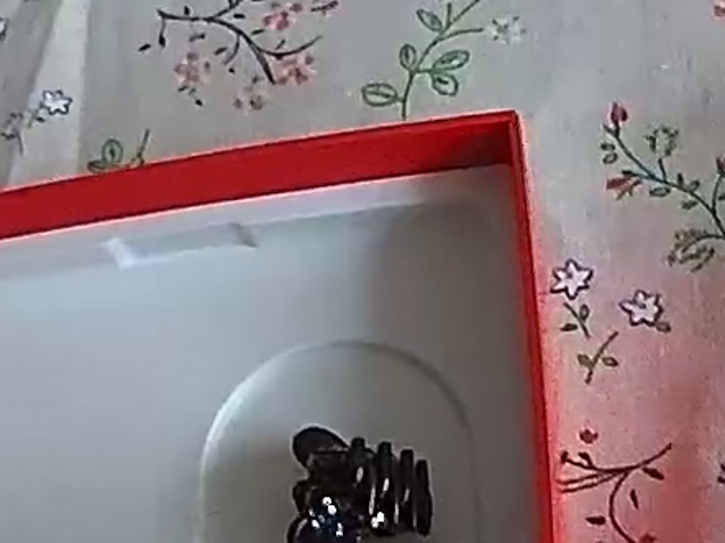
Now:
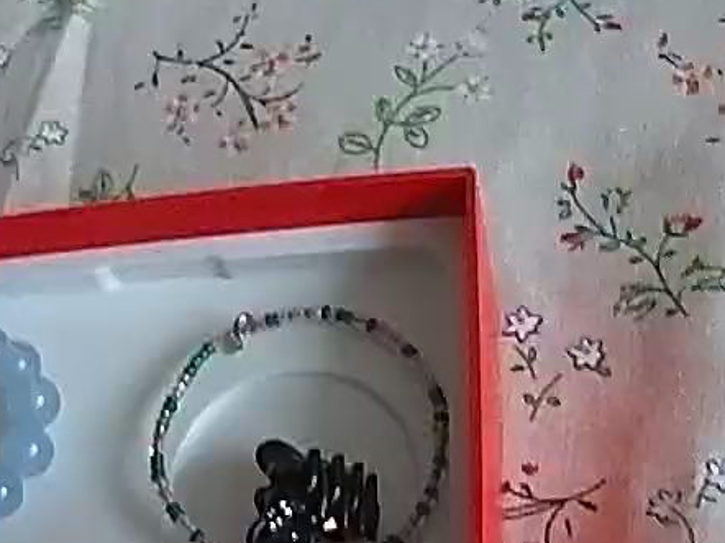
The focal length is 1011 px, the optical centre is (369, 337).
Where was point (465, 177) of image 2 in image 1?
[505, 122]
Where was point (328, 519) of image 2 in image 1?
[376, 514]
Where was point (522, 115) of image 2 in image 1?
[557, 55]
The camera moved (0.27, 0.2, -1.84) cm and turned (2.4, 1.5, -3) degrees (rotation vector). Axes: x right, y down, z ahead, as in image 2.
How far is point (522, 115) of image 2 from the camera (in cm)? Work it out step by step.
In image 1: (557, 55)
Lens distortion: too large to triangulate
Depth ≈ 27.1 cm
